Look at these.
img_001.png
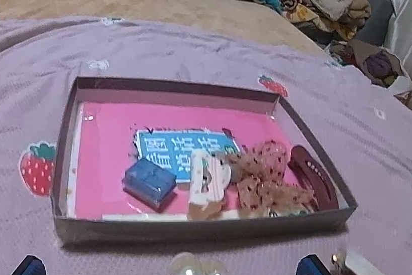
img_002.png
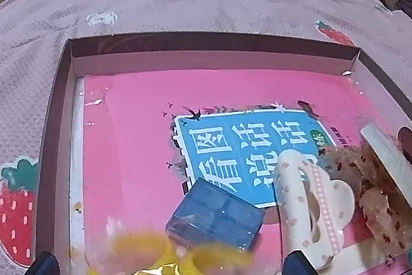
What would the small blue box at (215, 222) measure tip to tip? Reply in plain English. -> I'd guess 4.3 centimeters.
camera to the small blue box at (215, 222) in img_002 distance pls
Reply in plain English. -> That's 14.9 centimeters.
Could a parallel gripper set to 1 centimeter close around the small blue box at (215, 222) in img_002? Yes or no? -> no
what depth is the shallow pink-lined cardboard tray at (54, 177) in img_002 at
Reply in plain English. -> Around 16.3 centimeters.
